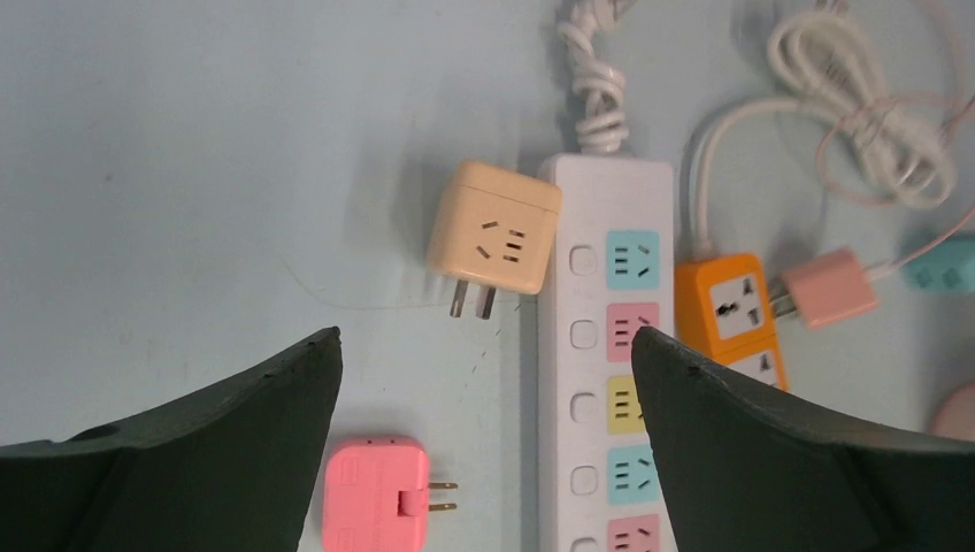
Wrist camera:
> Suppose the beige cube plug at (496, 224) is centered in the frame; which way should the camera turn to center the orange multi-socket adapter at (726, 321) instead, left or right?
right
> In image pixels, stepping by dx = x of the beige cube plug at (496, 224) minus x of the orange multi-socket adapter at (726, 321) moves you which way, left or right?
left
> Treated as a south-up map, would the orange multi-socket adapter at (726, 321) lie to the north of the beige cube plug at (496, 224)?
yes
